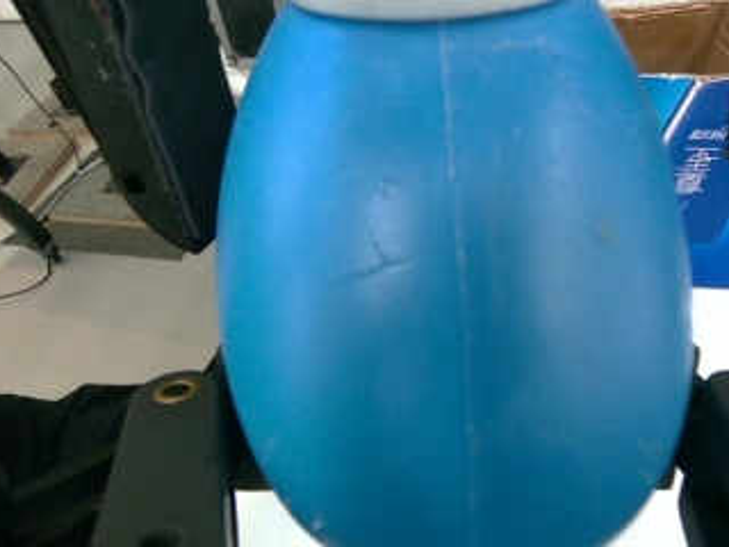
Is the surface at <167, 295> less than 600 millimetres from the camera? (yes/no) no
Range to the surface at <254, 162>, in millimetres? 62 millimetres
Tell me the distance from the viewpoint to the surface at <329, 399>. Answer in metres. 0.062 metres
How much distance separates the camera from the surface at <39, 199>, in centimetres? 169.3 centimetres
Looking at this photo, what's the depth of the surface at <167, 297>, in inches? 52.7 inches
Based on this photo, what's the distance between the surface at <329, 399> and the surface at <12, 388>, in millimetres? 1420 millimetres
